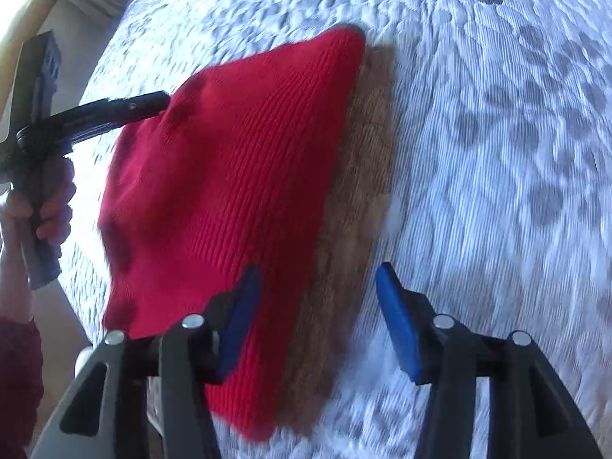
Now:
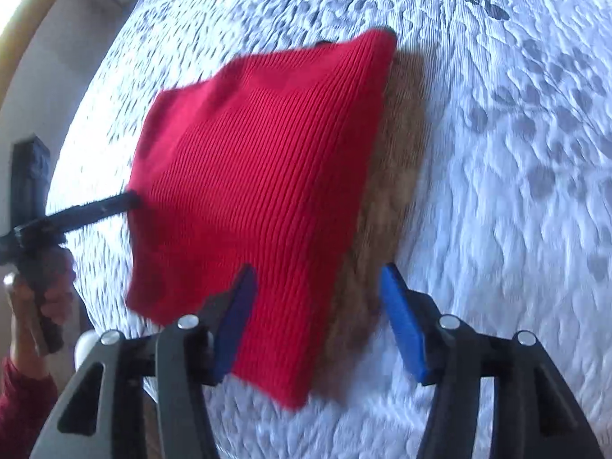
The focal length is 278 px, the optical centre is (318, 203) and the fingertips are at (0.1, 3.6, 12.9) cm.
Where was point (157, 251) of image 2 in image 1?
[129, 276]
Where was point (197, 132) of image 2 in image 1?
[164, 150]
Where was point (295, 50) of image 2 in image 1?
[260, 56]
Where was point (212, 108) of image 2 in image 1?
[177, 125]
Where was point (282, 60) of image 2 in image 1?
[246, 69]
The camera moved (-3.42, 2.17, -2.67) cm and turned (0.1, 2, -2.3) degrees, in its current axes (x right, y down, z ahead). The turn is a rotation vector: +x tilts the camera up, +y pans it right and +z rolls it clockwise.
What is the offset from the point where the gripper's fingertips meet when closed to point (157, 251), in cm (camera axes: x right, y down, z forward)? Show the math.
Match in image 1: (129, 276)
Lens distortion: too large to triangulate
Depth ≈ 23.1 cm
Right of the camera ≈ -15.5 cm
Down from the camera ≈ 4.6 cm
Offset = (right, down, depth) - fingertips = (-15.5, 4.6, 23.1) - (0.1, 3.6, 12.9) = (-15.6, 1.0, 10.2) cm
Between the fingers? no
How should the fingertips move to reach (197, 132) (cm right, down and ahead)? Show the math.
Match in image 1: (164, 150)
Lens distortion: too large to triangulate
Depth ≈ 23.0 cm
Right of the camera ≈ -11.0 cm
Down from the camera ≈ -6.4 cm
Offset = (right, down, depth) - fingertips = (-11.0, -6.4, 23.0) - (0.1, 3.6, 12.9) = (-11.1, -10.0, 10.1) cm
Between the fingers? no
